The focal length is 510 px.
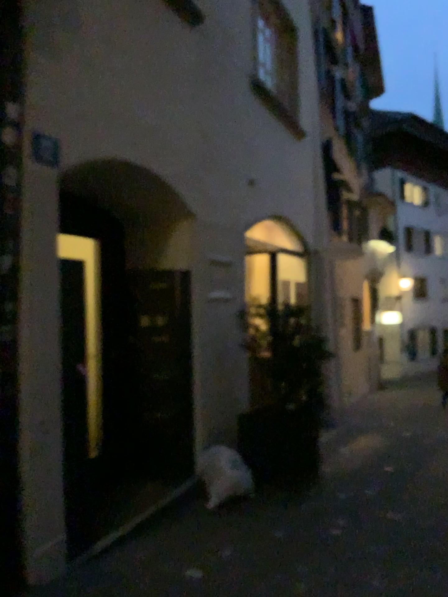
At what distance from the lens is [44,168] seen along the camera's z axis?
102 inches

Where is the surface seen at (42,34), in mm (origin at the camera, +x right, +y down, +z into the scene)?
(-928, -1318, 2627)

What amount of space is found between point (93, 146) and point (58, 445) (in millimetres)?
1660

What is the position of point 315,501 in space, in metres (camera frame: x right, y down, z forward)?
(0.70, 1.59, 3.89)

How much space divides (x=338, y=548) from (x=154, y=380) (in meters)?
1.82

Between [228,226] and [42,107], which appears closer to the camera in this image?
[42,107]

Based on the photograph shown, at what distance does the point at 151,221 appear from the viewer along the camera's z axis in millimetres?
4281

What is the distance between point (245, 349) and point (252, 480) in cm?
114

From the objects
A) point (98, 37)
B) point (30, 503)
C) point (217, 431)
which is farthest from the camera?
point (217, 431)

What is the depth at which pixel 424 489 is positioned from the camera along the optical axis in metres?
4.27

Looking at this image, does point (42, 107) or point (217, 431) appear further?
point (217, 431)

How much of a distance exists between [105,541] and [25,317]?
1.46m

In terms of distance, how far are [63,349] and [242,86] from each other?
3.38 meters

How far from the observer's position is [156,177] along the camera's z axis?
12.0 ft

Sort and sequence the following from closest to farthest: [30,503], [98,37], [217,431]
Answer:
1. [30,503]
2. [98,37]
3. [217,431]

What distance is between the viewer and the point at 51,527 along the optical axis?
258cm

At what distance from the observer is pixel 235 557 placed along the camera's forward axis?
9.51 ft

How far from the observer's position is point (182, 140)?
12.8 feet

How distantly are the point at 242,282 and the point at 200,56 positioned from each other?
1.95 metres

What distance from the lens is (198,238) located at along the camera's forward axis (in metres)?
4.24

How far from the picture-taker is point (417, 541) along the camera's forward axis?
3252 mm

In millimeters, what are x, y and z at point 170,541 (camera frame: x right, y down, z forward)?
(-319, 1508, 3102)
